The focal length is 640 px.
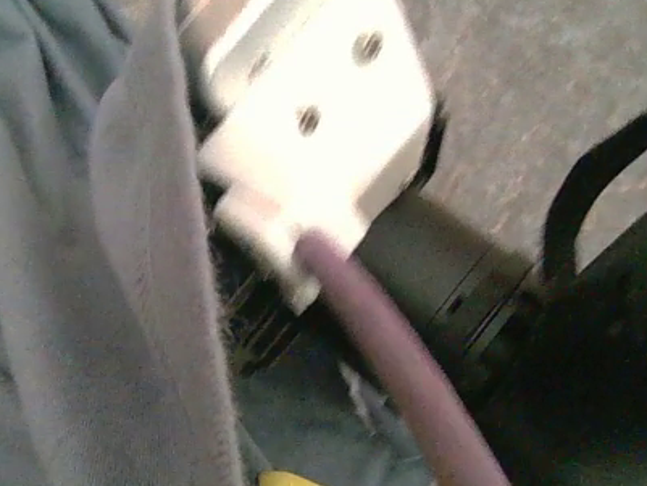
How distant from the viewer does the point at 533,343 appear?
0.502 feet

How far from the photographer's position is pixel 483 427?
0.167 metres

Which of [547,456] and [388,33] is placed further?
[547,456]

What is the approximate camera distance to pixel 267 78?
115 millimetres

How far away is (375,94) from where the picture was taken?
13.4 cm

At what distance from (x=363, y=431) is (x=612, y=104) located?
1.041ft

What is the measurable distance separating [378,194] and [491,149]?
292 millimetres

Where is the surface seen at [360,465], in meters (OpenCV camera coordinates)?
(0.018, 0.111, 0.314)

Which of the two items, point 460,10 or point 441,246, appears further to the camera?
point 460,10

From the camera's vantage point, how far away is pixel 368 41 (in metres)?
0.127

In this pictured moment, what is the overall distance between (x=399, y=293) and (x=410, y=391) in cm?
7.0

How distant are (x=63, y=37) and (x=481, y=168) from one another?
270mm

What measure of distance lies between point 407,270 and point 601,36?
16.86 inches

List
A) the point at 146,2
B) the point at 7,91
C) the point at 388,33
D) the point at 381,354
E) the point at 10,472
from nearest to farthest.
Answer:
the point at 381,354 < the point at 388,33 < the point at 10,472 < the point at 7,91 < the point at 146,2

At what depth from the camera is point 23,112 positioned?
33.2 cm

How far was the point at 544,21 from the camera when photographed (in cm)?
50.3

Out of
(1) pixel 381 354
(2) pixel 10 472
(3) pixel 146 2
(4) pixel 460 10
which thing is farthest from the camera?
(4) pixel 460 10

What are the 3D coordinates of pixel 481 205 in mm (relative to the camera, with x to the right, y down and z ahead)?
(97, -22, 410)

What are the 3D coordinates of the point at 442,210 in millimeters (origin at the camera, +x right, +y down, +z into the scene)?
(33, -9, 183)

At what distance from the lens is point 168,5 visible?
0.118m

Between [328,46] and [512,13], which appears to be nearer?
[328,46]

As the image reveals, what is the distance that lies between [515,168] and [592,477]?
31.5 centimetres

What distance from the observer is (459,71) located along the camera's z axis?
452mm
